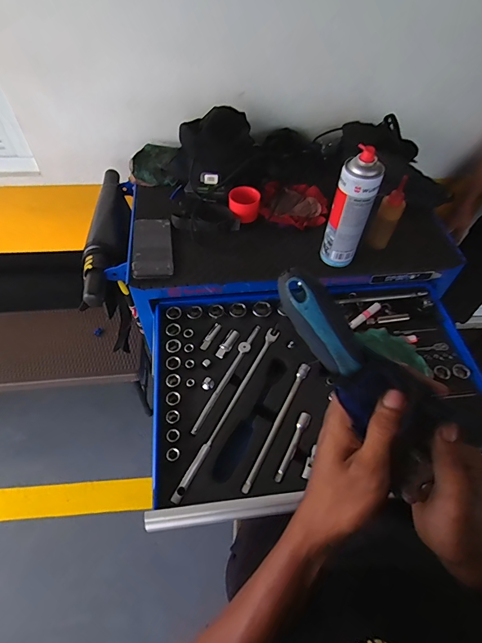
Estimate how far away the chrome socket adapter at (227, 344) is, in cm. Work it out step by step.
Opposite edges: (237, 331), (217, 358)
Actual size ~ 6.3 cm
Size in the image = sqrt((237 - 217)**2 + (358 - 331)**2) = 34 px
Focal length ~ 360 px
Distance from the camera = focal length * actual size / size in the image = 360 * 6.3 / 34 = 66.7 cm
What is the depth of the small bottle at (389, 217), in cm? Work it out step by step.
Opposite edges: (406, 176), (373, 248)
Actual size ~ 15.5 cm
Size in the image = sqrt((406 - 373)**2 + (248 - 176)**2) = 79 px
Distance from the camera = focal length * actual size / size in the image = 360 * 15.5 / 79 = 70.6 cm
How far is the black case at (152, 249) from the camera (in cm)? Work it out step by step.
Opposite edges: (152, 219), (152, 278)
Actual size ~ 11.9 cm
Size in the image = 278 - 219 = 59 px
Distance from the camera = focal length * actual size / size in the image = 360 * 11.9 / 59 = 72.6 cm
